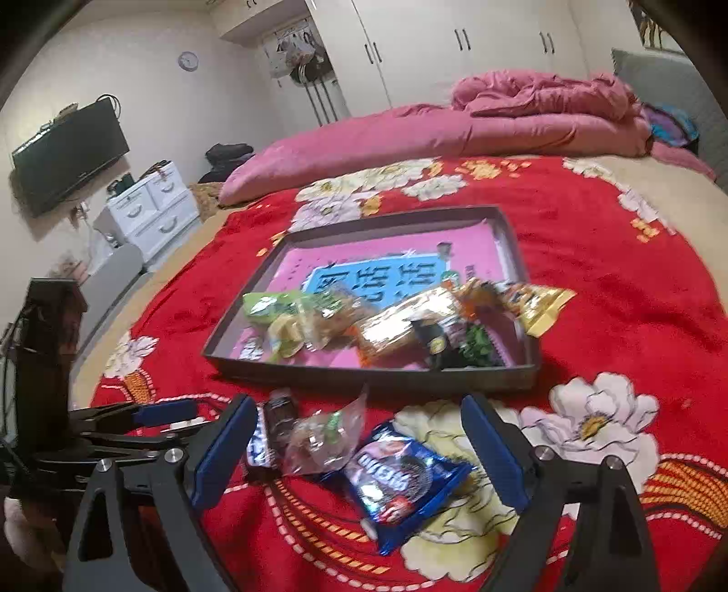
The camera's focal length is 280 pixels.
[request] What's the camera's distance to the point at (x=450, y=267)?
[reply] 279 millimetres
[request] Does the photo show a blue cookie pack? Write 1 for yes and 0 for no.
[reply] 1
[request] What is the true 3D distance from the point at (x=547, y=320) to the point at (x=291, y=522)?
[reply] 205 millimetres
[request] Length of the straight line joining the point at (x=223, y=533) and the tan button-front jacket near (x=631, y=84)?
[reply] Tan button-front jacket not visible
[request] Find the grey tray and give the pixel.
[reply] (x=378, y=376)
